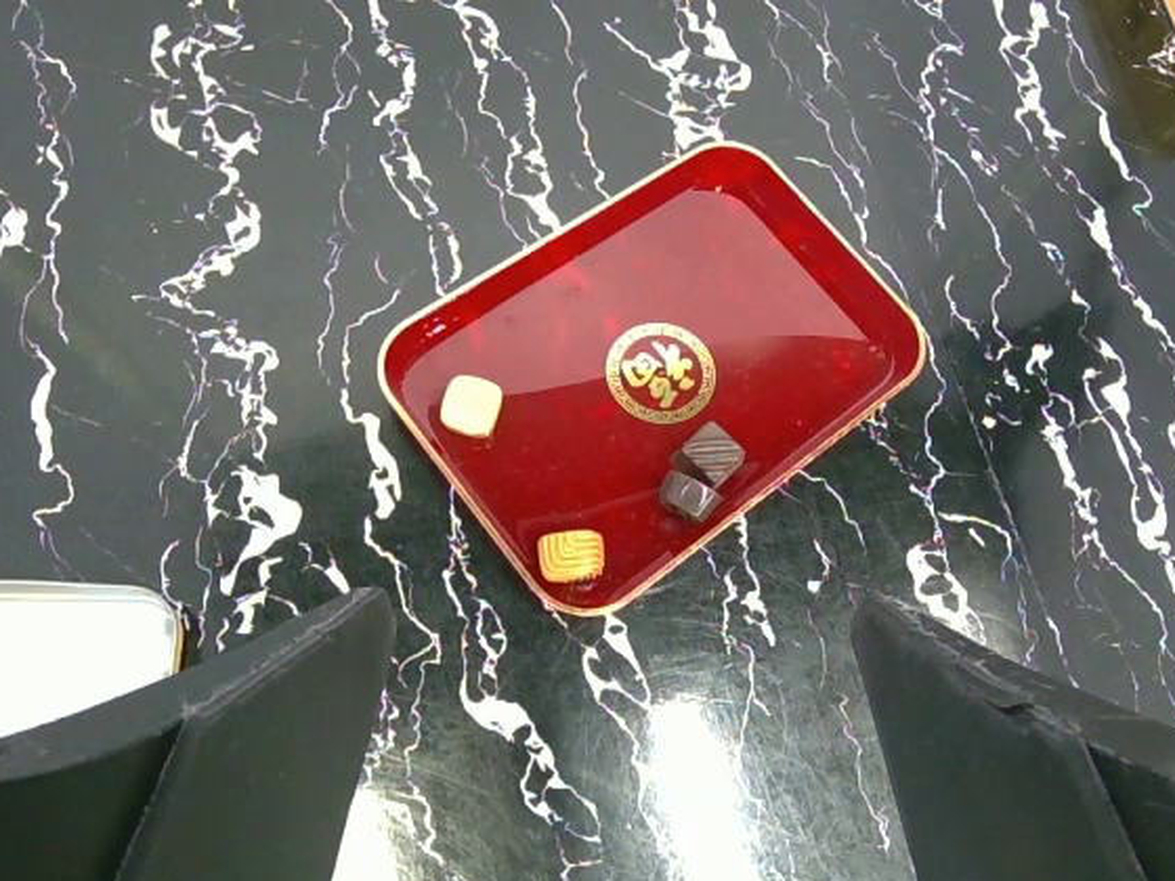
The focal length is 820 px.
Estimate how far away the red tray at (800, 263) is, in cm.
41.2
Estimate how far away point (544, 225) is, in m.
0.429
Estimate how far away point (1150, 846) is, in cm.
6.9
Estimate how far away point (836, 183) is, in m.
0.461
